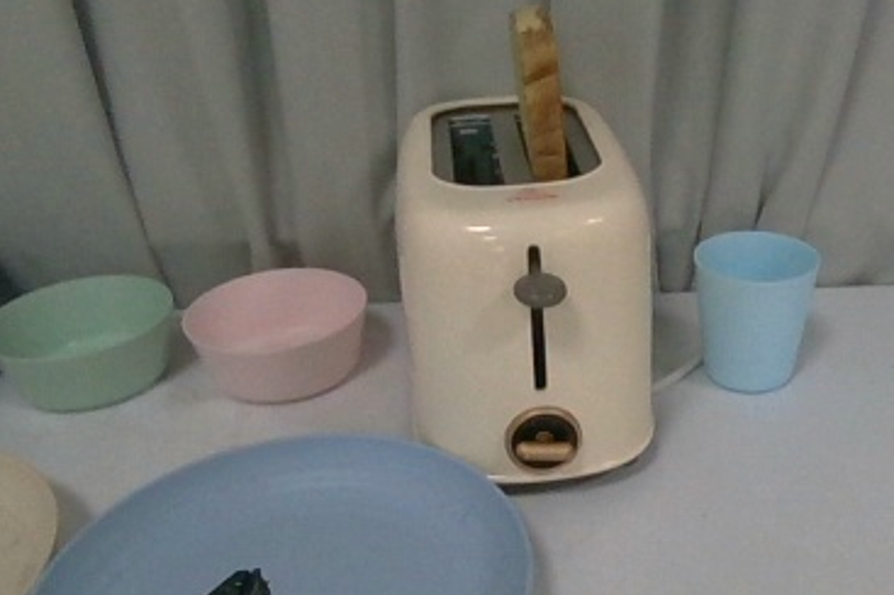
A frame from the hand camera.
Q: Is the blue plate at <393, 559> located at a straight-line distance of at most 60 cm from the gripper's fingertips? Yes or no?
A: yes
Q: Moving left or right — which one takes the gripper away from the cream toaster?
A: right
Q: I need the image direction: is the cream toaster up or down from the blue plate at <393, 559> in this shot?
A: up
